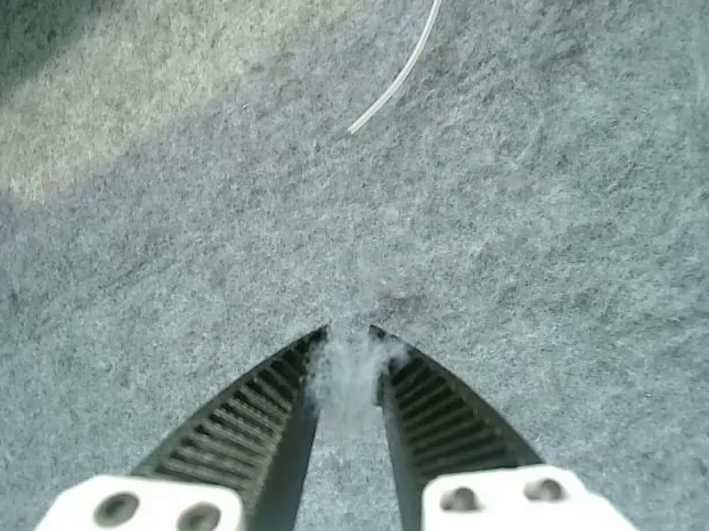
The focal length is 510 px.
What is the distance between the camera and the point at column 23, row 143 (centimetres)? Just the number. 28.6
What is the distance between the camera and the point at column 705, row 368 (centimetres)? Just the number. 19.3
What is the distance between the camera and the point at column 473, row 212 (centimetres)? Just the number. 21.6
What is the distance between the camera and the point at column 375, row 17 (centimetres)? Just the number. 22.7
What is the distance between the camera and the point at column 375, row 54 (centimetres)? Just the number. 22.7
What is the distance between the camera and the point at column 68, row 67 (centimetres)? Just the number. 27.6
